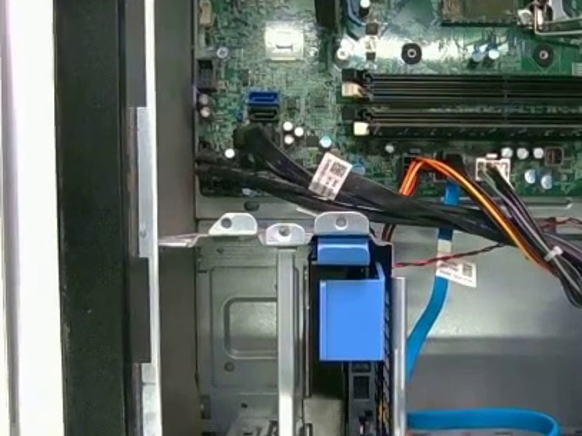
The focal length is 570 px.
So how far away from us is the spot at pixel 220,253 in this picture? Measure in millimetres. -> 340 mm
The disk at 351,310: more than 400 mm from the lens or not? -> no
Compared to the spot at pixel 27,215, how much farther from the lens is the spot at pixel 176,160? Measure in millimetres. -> 113 mm
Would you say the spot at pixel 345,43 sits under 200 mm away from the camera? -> no
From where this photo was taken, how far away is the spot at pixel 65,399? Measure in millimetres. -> 170 mm
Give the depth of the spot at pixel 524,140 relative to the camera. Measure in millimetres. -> 312 mm
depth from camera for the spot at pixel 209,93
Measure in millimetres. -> 326 mm
